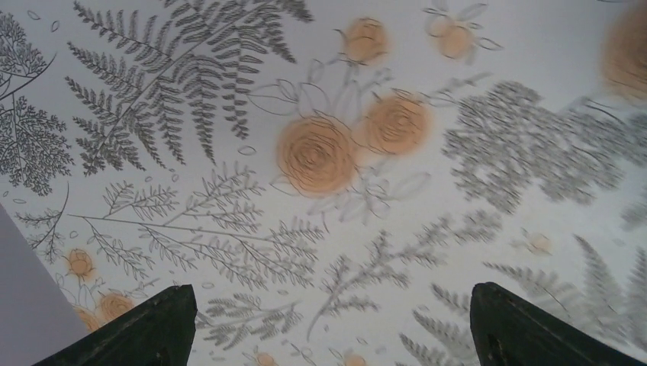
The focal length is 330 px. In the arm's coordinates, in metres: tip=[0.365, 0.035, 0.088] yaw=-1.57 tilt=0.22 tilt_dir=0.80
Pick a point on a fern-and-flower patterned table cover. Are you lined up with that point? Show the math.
Fern-and-flower patterned table cover: at (331, 159)
Going straight down, the gripper lands at: (355, 207)
Gap right in the image ≈ -0.011 m
Gap up in the image ≈ 0.025 m
Image right, in the arm's axes = (cos(yaw), sin(yaw)) = (cos(-1.57), sin(-1.57)) = (0.001, -1.000)
Image up, in the arm's axes = (-sin(yaw), cos(yaw)) = (1.000, 0.001)
Move = gap right * image right + gap up * image up = -0.011 * (0.001, -1.000) + 0.025 * (1.000, 0.001) = (0.025, 0.011) m
New position = tip + move = (0.365, 0.035) + (0.025, 0.011) = (0.390, 0.046) m
Distance to move = sqrt(0.025^2 + 0.011^2) = 0.027 m
Lined up (within 0.02 m)? 0.027 >= 0.02, so no
